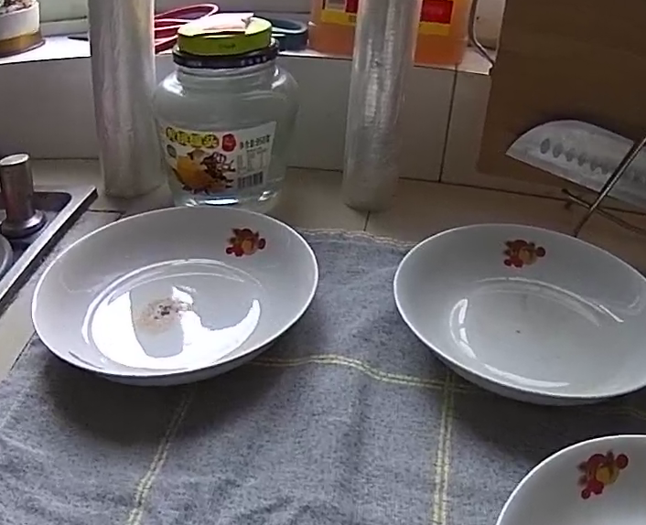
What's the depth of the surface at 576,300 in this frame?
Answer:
The surface at 576,300 is at a depth of 45.6 cm.
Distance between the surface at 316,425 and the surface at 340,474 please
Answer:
The straight-line distance between the surface at 316,425 and the surface at 340,474 is 3.5 cm.
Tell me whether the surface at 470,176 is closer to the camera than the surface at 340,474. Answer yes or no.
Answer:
No.
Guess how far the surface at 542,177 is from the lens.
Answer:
The surface at 542,177 sits 50.7 cm from the camera.
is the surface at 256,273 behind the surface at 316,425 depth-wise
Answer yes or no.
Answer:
Yes.
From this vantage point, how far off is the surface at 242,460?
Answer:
The distance between the lens and the surface at 242,460 is 33.8 cm.
